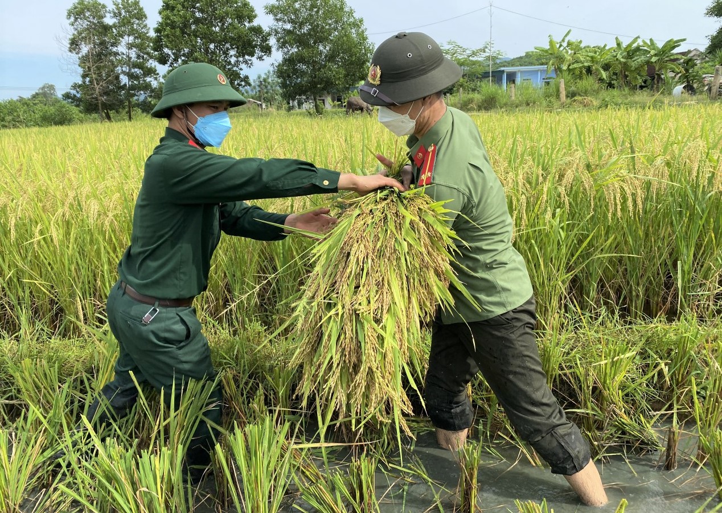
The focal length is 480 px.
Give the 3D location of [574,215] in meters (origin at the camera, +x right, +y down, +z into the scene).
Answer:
(1.19, -0.23, 2.67)

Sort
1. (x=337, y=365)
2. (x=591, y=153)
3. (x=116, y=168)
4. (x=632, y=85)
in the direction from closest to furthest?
(x=337, y=365) < (x=591, y=153) < (x=116, y=168) < (x=632, y=85)

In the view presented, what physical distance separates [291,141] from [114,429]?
10.8 feet

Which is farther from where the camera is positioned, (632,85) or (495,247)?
(632,85)

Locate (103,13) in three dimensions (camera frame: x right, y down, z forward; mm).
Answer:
(-16015, -15128, 29766)

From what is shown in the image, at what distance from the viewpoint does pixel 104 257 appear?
2662mm

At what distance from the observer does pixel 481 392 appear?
2.23m

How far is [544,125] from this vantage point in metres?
4.69

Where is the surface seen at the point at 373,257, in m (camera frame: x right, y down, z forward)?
(0.04, 0.00, 1.51)

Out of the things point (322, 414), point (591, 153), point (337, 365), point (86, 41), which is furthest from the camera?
point (86, 41)

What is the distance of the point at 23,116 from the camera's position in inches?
1233

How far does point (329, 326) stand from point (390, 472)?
838 millimetres

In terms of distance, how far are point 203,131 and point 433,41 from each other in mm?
913

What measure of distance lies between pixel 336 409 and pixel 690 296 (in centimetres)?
204

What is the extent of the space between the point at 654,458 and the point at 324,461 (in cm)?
133

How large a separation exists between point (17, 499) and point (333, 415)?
3.92 ft

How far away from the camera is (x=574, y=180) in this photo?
104 inches

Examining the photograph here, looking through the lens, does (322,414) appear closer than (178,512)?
No

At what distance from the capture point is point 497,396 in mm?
1780

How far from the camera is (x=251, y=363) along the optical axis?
2.33 metres

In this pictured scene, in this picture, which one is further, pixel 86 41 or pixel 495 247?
pixel 86 41

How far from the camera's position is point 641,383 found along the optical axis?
2.13 metres

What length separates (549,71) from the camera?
18859 mm
